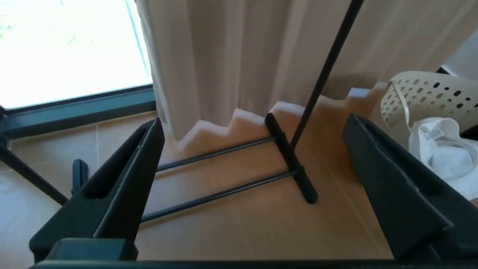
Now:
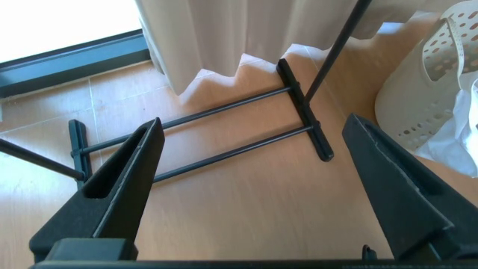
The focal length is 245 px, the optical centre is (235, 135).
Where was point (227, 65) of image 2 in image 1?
[222, 115]
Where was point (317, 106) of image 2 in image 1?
[301, 154]
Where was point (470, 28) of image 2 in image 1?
[417, 92]
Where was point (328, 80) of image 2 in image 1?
[310, 132]
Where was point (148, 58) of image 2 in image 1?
[153, 109]
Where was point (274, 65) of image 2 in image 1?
[263, 118]
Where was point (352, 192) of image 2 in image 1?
[338, 233]
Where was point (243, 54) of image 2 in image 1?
[236, 109]
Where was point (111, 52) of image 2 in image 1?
[121, 103]
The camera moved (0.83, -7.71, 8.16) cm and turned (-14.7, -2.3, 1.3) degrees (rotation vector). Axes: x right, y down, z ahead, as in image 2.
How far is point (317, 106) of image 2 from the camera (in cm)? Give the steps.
In image 1: (301, 154)
Lens distortion: small
Without the rotation = (301, 154) rotated by (14.7, 2.3, -1.3) degrees = (312, 89)
Parallax in y = 89 - 106 = -17 px
Pixels from centre = 89 - 135 = -46 px
Depth = (focal length × move down - pixels from centre × move ahead) / parallax = (245 × (-7.71) - (-46) × 8.16) / (-17) = (-1888.95 - (-375.36)) / (-17) = -1513.59 / (-17) = 89.0 cm
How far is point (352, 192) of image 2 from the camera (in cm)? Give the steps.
In image 1: (338, 233)
Lens distortion: small
Without the rotation = (338, 233) rotated by (14.7, 2.3, -1.3) degrees = (344, 164)
Parallax in y = 164 - 192 = -28 px
Pixels from centre = 164 - 135 = 29 px
Depth = (focal length × move down - pixels from centre × move ahead) / parallax = (245 × (-7.71) - 29 × 8.16) / (-28) = (-1888.95 - 236.64) / (-28) = -2125.59 / (-28) = 75.9 cm
